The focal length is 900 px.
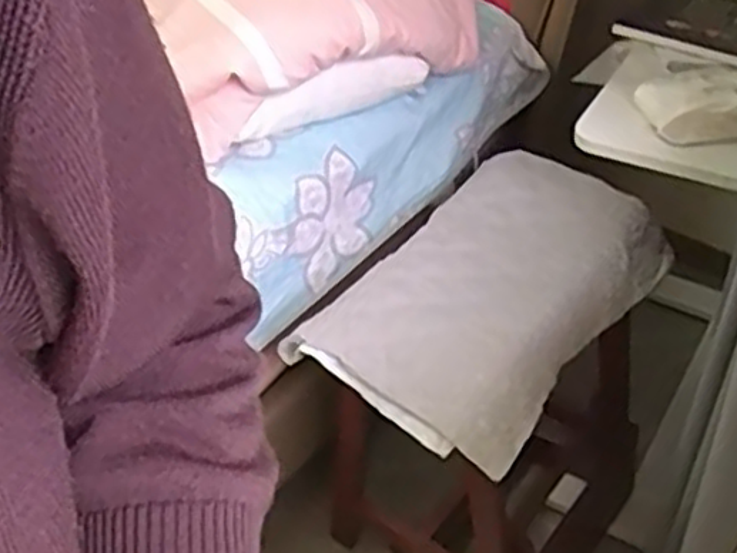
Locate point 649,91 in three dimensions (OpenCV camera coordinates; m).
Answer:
(0.310, -0.204, 0.994)

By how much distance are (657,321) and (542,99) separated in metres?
0.53

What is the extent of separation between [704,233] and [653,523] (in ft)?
2.15

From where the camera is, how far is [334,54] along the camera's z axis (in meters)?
1.12

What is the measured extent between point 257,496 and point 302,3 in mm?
946

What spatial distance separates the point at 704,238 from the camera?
177.3 centimetres

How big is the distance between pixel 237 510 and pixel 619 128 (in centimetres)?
83.2

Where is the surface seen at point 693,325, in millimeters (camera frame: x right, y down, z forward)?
(629, 95, 1742)

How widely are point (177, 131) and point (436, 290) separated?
76.1cm

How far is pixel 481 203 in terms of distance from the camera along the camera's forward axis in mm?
1143

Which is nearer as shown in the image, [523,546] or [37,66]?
[37,66]

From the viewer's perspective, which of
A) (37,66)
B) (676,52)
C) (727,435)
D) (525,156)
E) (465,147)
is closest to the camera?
(37,66)

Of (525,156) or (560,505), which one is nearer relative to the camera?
(525,156)

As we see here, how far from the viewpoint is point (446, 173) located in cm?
136.1

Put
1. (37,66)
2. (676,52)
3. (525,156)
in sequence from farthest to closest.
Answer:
(525,156) > (676,52) > (37,66)

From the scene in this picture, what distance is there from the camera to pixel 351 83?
1224 millimetres

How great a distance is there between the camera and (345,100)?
1.23 metres

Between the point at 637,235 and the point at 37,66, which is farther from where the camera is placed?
the point at 637,235

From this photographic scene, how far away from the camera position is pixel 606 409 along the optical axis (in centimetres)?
138.4

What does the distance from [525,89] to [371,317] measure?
0.63 m

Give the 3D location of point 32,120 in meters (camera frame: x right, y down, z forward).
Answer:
(-0.072, -0.033, 0.194)

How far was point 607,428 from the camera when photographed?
1392mm

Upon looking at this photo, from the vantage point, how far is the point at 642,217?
45.44 inches
